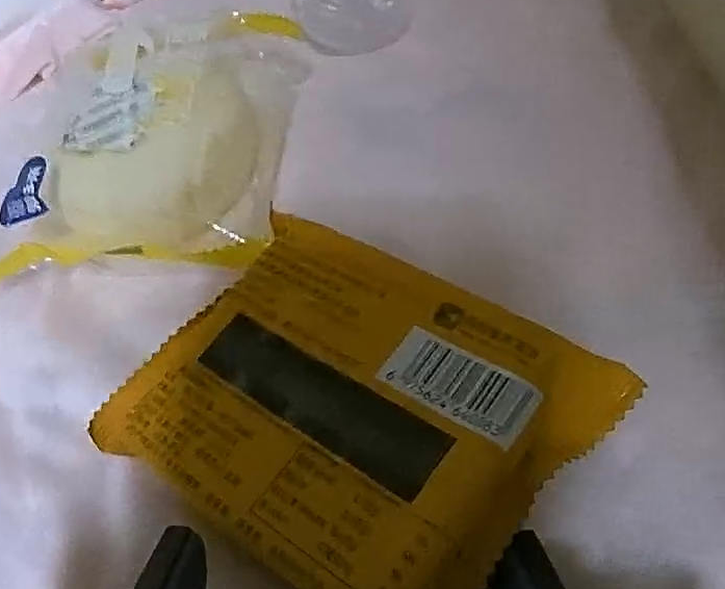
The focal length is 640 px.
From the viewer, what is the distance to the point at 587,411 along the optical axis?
0.125m

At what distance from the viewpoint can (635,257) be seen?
0.156 metres

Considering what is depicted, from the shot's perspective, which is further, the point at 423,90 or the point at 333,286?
the point at 423,90

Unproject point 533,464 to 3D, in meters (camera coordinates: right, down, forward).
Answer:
(0.034, 0.033, 0.120)

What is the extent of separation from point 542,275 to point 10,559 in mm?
156

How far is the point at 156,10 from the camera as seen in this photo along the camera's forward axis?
282 mm

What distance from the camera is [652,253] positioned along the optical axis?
0.156 meters

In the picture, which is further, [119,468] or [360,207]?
[360,207]

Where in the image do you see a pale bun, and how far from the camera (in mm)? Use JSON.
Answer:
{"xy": [153, 169], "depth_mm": 178}

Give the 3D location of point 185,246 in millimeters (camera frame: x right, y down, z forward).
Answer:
(-51, -15, 181)

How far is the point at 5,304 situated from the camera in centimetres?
18.8

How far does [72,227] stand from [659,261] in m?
0.169

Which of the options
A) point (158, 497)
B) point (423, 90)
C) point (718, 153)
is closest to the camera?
point (158, 497)

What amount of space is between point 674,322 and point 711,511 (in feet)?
0.157

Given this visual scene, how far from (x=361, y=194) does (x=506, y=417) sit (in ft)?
0.278

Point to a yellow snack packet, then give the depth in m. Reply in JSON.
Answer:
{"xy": [366, 424], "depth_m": 0.129}

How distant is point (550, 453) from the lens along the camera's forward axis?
121 mm

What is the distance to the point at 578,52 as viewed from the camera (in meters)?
0.208

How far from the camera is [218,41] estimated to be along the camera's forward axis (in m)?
0.196
